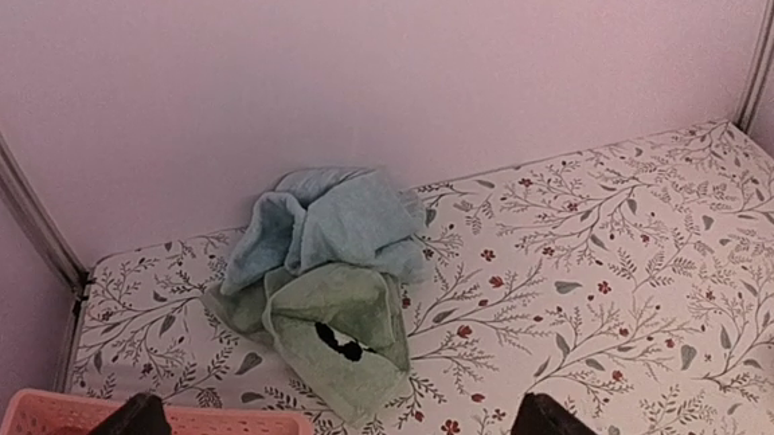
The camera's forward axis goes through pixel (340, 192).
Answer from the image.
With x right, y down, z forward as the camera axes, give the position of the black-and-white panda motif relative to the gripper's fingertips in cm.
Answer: (-0.3, 8.1, 30.4)
